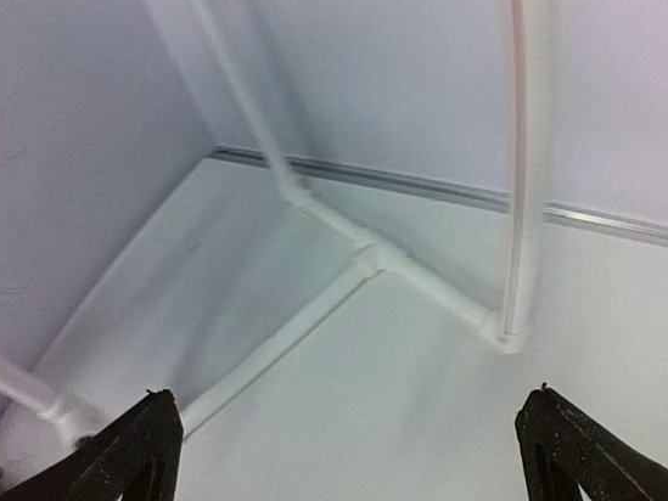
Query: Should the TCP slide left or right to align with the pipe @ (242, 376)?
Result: left
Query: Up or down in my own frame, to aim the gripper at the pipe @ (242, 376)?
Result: down
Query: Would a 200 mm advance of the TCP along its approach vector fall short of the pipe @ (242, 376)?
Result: yes
